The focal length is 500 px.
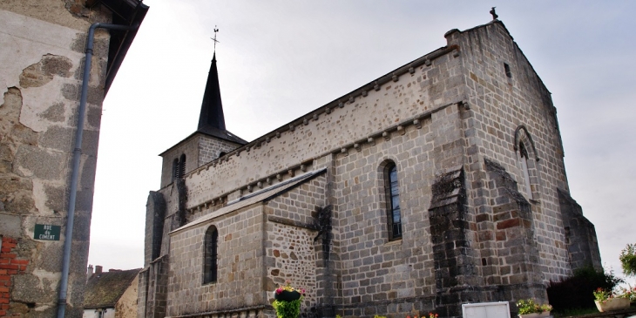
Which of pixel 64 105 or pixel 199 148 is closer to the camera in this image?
pixel 64 105

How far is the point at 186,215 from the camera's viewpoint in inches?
960

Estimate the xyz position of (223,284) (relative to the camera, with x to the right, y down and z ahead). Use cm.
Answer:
(-290, 385, 1541)

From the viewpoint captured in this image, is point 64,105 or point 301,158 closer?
point 64,105

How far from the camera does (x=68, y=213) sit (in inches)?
327

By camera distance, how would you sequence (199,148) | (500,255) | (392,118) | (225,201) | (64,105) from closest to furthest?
1. (64,105)
2. (500,255)
3. (392,118)
4. (225,201)
5. (199,148)

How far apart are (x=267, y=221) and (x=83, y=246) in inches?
266

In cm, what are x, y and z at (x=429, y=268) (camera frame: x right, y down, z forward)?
(297, 293, 1342)

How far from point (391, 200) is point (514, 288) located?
4.53 meters

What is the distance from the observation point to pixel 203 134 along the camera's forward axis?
27.5 meters

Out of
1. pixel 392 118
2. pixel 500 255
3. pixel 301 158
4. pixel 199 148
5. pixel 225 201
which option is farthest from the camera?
pixel 199 148

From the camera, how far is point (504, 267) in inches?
489

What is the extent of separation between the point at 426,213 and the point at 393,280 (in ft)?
7.04

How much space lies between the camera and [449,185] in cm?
1327

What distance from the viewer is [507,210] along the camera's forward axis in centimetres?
1270

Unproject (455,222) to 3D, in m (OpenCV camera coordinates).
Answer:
(3.43, 1.59, 12.56)

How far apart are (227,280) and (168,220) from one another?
1028cm

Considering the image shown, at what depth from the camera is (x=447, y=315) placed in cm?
1211

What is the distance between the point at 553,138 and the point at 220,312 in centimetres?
1265

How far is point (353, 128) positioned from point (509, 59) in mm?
5596

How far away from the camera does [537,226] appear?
1451 cm

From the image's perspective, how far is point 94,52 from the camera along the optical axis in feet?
30.8
